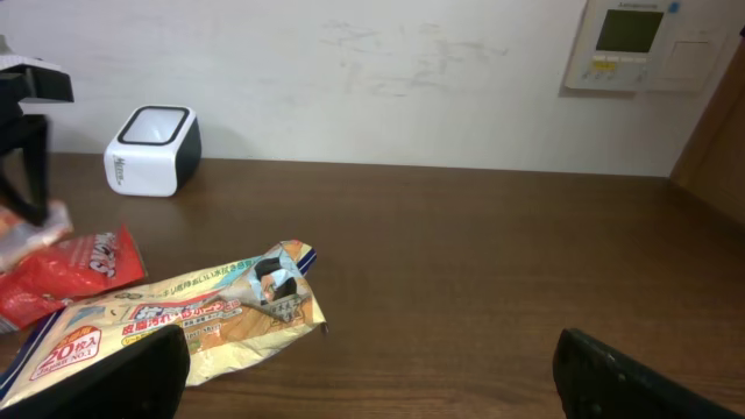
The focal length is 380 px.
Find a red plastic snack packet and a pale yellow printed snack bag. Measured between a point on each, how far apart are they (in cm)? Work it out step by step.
Red plastic snack packet: pixel (89, 263), depth ≈ 30.3 cm
Pale yellow printed snack bag: pixel (241, 306), depth ≈ 26.5 cm
Gap in the image plane ≈ 14.0 cm
Depth gap = 30.3 − 26.5 = 3.8 cm
Straight-line distance = √(gap in the image plane² + depth gap²) = √(14.0² + 3.8²) = 14.5 cm
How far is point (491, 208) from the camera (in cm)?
51.7
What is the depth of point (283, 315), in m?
0.25
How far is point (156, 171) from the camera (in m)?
0.47
